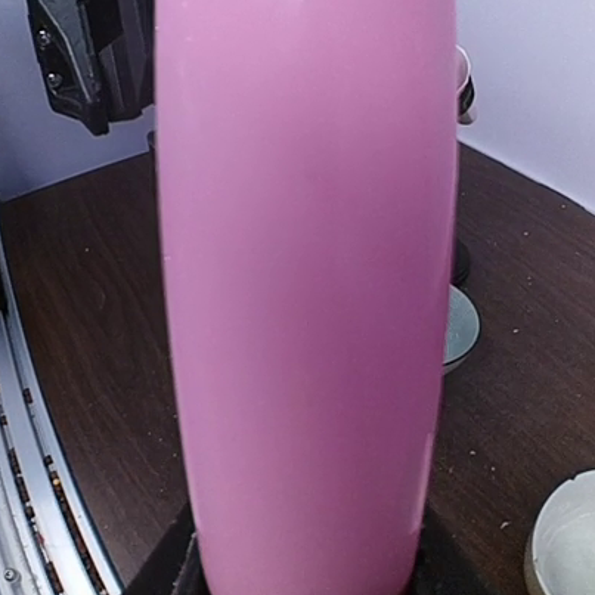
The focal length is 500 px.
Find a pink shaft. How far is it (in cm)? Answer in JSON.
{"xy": [306, 2], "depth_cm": 4.6}
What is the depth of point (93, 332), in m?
0.465
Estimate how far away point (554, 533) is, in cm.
26.6
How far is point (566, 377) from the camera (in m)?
0.411
